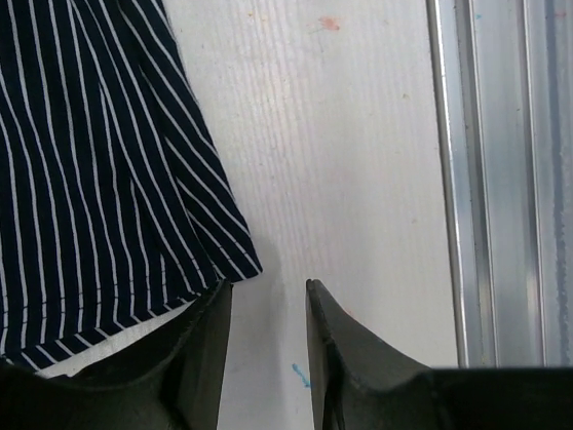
[request] What is the depth value of the grooved aluminium rail seen at (491, 155) (mm)?
[reply] approximately 192 millimetres
[request] What's the distance to the surface at (524, 149) from the camera position (mm)?
[reply] approximately 195 millimetres
[request] Please compute the straight-line distance between the surface at (13, 18) and the surface at (483, 193). [mm]
[reply] approximately 209 millimetres
[request] What depth does the camera see the surface at (195, 228) at (mm)?
[reply] approximately 168 millimetres
[request] What distance is the surface at (235, 281) from the camera at (mm)?
[reply] approximately 175 millimetres
[request] Does the surface at (181, 428) lie beyond 110 millimetres of the camera?
[reply] no
[request] Report the point-to-point distance between the surface at (524, 149) and the grooved aluminium rail seen at (491, 155). [mm]
[reply] approximately 18 millimetres
[request] Which of these is closer to the viewer: the surface at (483, 193) or the surface at (13, 18)?
[reply] the surface at (13, 18)
